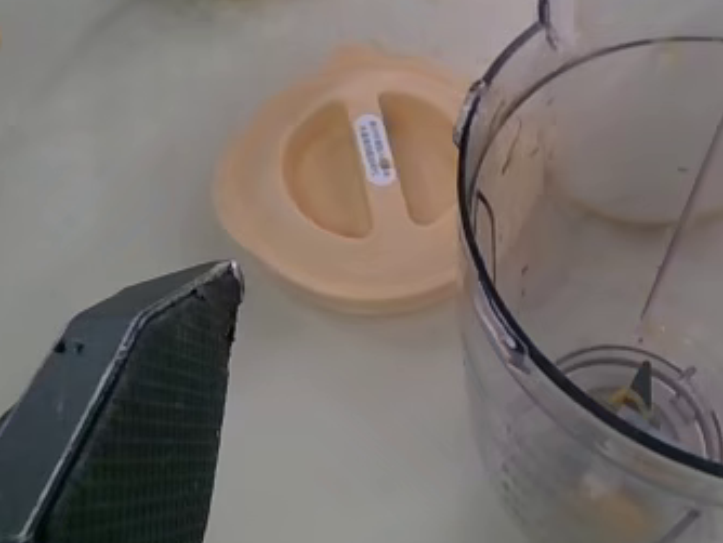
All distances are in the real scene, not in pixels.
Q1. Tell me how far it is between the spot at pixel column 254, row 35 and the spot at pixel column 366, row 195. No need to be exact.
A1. Around 13 cm

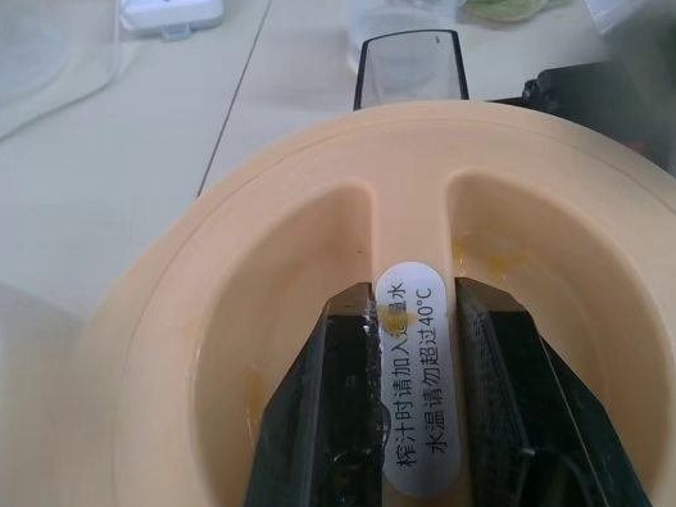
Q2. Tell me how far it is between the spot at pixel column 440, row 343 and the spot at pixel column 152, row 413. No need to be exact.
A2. Around 5 cm

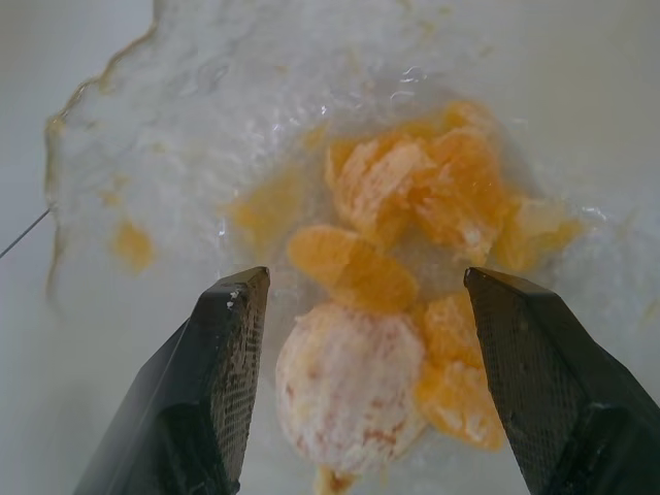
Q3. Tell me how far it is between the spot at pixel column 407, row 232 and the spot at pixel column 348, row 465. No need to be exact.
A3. Around 7 cm

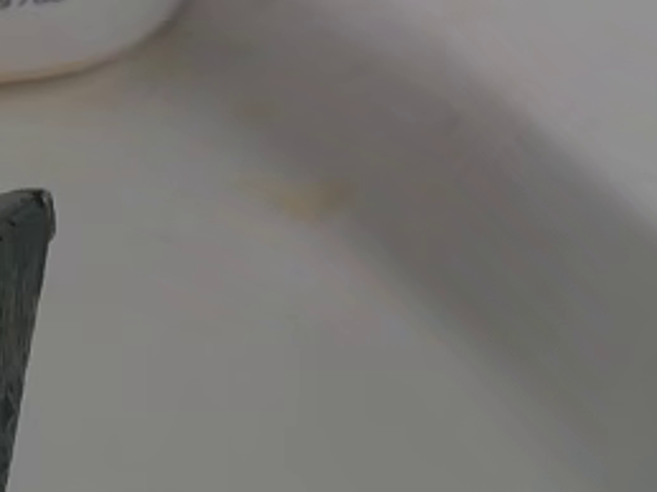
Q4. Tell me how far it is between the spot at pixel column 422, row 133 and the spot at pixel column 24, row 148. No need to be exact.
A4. Around 11 cm

